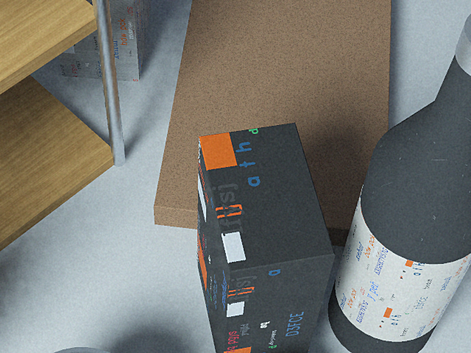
**Question:** what's the real distance the spot at (199, 310) to the box located at (260, 240)
A: 0.168 meters
B: 0.304 meters
**Answer:** A: 0.168 meters

**Question:** distance camera the box located at (260, 240)
A: 0.507 meters
B: 1.791 meters
C: 0.953 meters
**Answer:** A: 0.507 meters

**Question:** Which is nearer to us in this shot, the spot at (199, 307) or the spot at (221, 143)?
A: the spot at (221, 143)
B: the spot at (199, 307)
**Answer:** A: the spot at (221, 143)

**Question:** Between the spot at (260, 238) and the spot at (199, 310), which is at greater depth?
A: the spot at (260, 238)
B: the spot at (199, 310)
**Answer:** B: the spot at (199, 310)

**Question:** am i right that the spot at (346, 215) is further from camera than the spot at (304, 287)
A: Yes
B: No
**Answer:** A: Yes

**Question:** Is distance camera to the spot at (408, 287) smaller than 0.99 meters?
A: No
B: Yes
**Answer:** B: Yes

